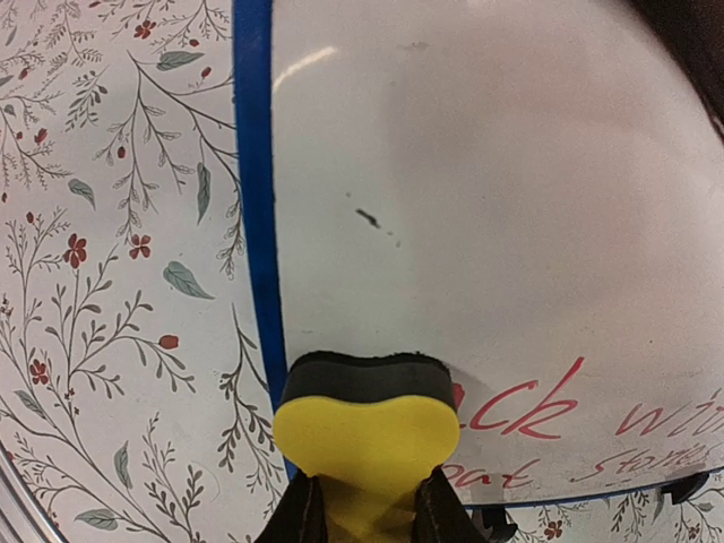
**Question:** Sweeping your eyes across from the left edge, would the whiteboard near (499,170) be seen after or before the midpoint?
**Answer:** after

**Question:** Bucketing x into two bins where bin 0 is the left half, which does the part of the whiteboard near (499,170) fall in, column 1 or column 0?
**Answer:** column 1

